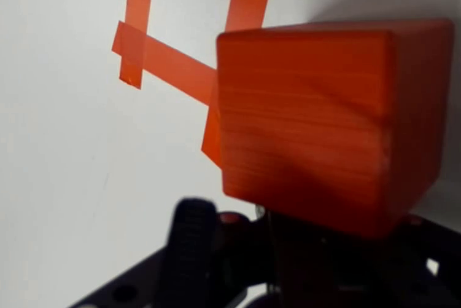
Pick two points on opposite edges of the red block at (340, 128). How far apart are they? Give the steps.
Real span ≈ 6.8 cm
Opposite edges: (215, 128), (444, 128)
Span in pixels = 444 − 215 = 229 px
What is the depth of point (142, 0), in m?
0.21
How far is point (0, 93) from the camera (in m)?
0.36
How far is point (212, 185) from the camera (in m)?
0.21
